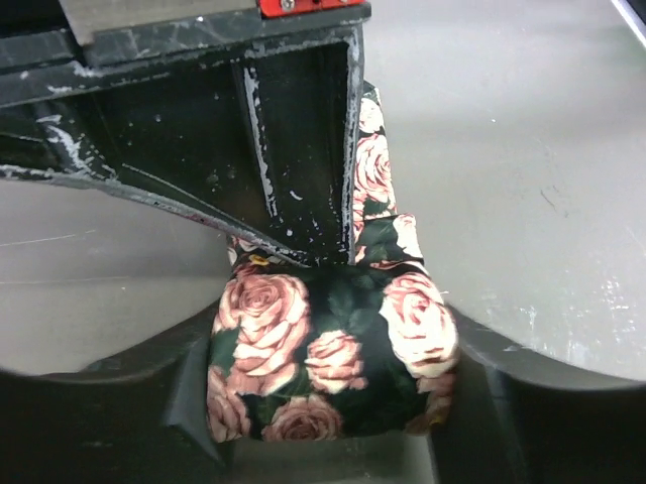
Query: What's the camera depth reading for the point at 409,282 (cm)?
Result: ~10.1 centimeters
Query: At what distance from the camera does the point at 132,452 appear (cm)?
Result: ~6.4 centimeters
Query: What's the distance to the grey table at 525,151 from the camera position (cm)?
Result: ~19.8 centimeters
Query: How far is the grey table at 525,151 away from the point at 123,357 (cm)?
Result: ~19.7 centimeters
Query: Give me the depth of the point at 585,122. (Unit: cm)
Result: ~21.1 centimeters
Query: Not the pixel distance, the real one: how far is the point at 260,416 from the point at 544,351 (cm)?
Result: ~11.7 centimeters
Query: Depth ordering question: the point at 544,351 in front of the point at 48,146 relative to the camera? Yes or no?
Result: no
